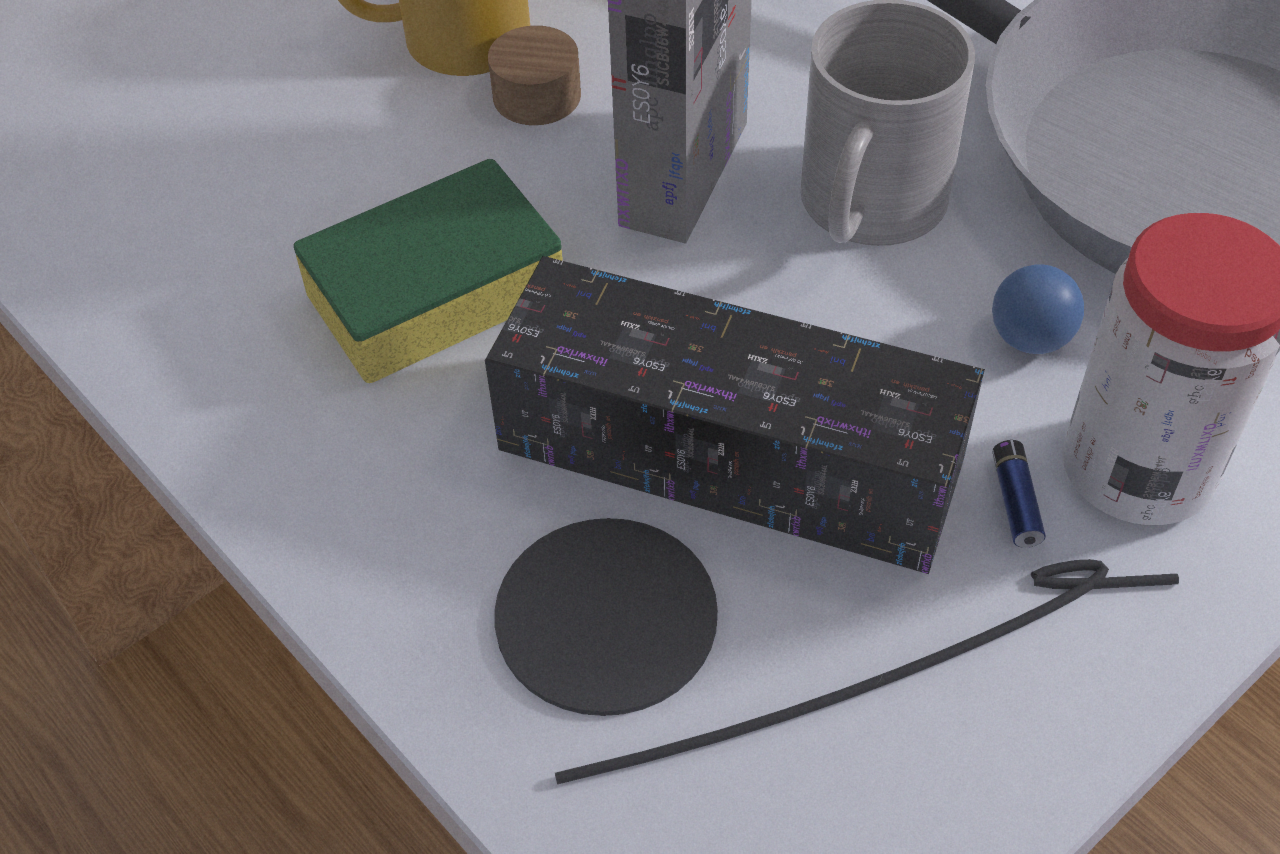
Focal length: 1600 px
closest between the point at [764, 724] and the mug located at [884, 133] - the point at [764, 724]
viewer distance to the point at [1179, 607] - 27.1in
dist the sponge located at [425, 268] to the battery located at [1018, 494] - 11.7in
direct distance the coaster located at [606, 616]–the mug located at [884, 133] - 10.6in
